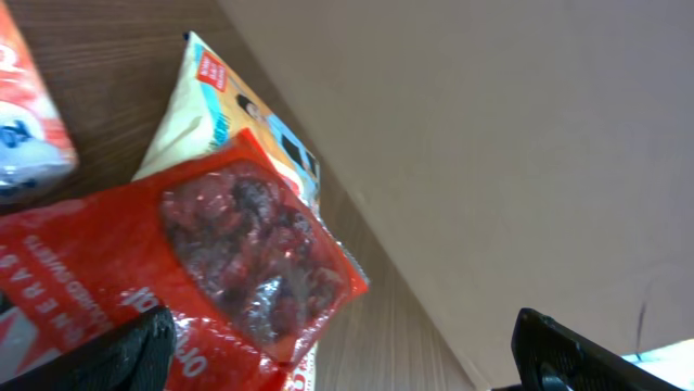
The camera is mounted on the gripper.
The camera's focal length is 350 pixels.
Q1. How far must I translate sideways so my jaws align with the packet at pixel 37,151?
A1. left: 10.1 cm

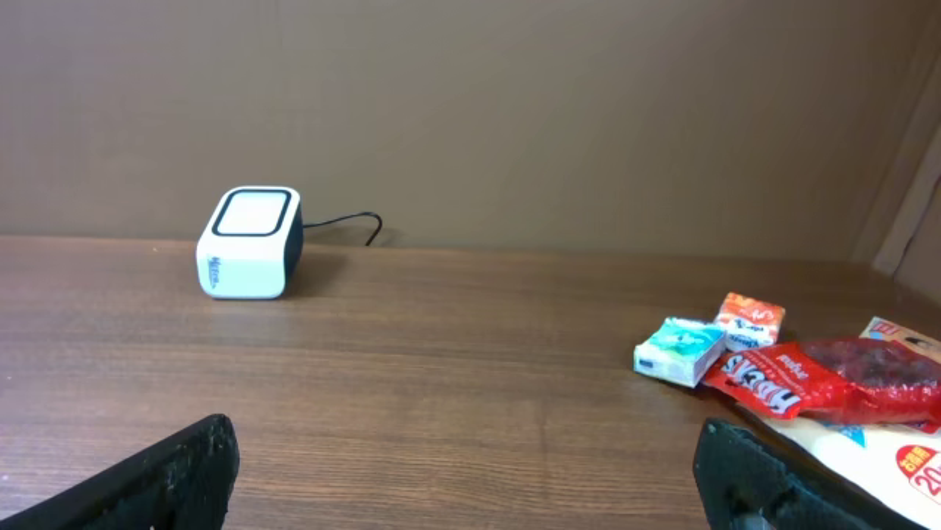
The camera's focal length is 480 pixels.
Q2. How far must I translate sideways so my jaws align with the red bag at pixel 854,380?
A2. right: 26.1 cm

